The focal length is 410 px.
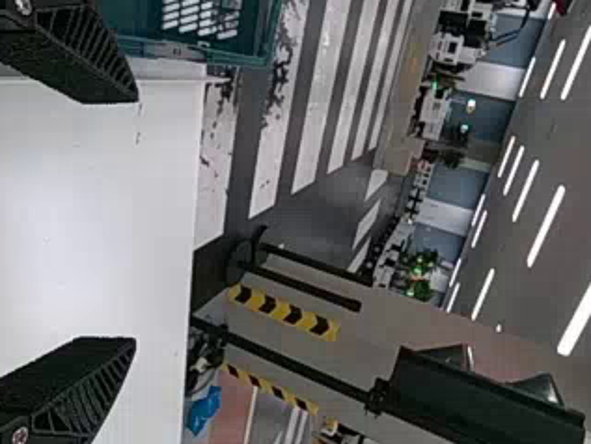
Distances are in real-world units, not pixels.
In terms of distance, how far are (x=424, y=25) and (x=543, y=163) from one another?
3.210 meters

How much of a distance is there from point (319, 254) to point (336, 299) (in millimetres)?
2509

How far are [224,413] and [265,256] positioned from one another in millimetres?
1307

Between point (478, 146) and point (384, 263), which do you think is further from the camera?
point (478, 146)

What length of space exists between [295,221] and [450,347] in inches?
80.53

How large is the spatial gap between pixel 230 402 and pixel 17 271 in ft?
10.168

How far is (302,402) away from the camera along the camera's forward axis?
276.7cm

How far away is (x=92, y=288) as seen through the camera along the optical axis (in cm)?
52.1

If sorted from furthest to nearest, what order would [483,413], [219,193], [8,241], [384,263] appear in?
1. [384,263]
2. [219,193]
3. [483,413]
4. [8,241]

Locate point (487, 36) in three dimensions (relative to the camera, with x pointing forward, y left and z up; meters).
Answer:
(8.758, -4.167, 4.035)

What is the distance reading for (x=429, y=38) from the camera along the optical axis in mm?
6687

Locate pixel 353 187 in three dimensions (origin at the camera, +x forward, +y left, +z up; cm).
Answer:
(574.0, -81.5, 48.9)

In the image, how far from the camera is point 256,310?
2735 mm

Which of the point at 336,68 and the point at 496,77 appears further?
the point at 496,77

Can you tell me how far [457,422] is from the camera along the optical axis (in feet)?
5.370

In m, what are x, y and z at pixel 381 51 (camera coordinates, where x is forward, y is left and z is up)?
(4.824, -1.024, 2.043)

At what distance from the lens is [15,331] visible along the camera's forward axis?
0.433 meters

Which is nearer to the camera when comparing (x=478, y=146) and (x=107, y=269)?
(x=107, y=269)

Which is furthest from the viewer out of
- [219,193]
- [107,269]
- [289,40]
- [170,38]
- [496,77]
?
[496,77]

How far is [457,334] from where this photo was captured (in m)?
2.783

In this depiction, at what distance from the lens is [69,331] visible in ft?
1.662

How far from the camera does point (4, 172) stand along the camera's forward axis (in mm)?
370

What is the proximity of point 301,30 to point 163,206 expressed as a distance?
236.9 centimetres
